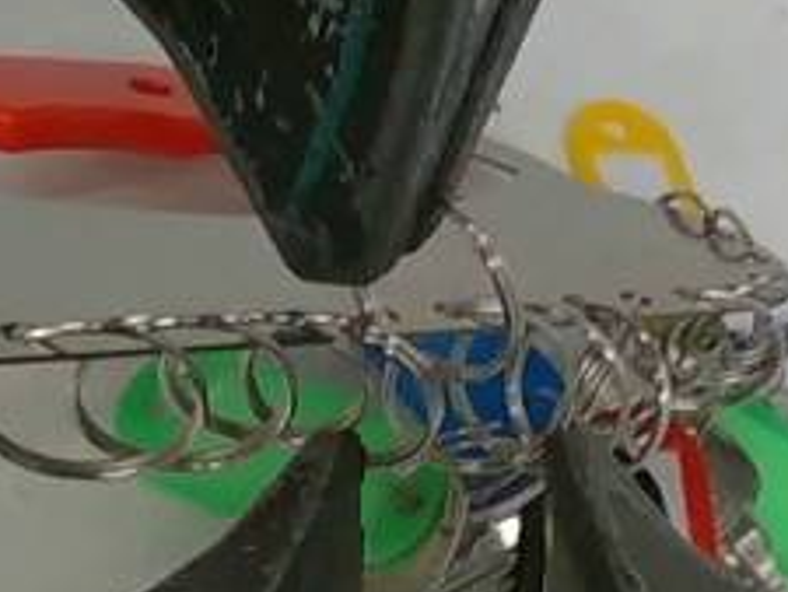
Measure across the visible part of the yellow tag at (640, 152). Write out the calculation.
True size: about 2.3 cm
Opposite edges: (570, 133), (685, 164)
Size in the image = sqrt((685 - 570)^2 + (164 - 133)^2) = 119 px
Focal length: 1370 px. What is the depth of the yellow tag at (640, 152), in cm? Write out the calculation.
Distance from the camera = focal length * true size / size in the image = 1370 * 2.3 / 119 = 26.5 cm
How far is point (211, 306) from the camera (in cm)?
14.5
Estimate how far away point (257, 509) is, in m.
0.116
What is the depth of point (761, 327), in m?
0.190
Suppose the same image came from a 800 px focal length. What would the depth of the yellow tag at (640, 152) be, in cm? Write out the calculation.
Distance from the camera = focal length * true size / size in the image = 800 * 2.3 / 119 = 15.5 cm
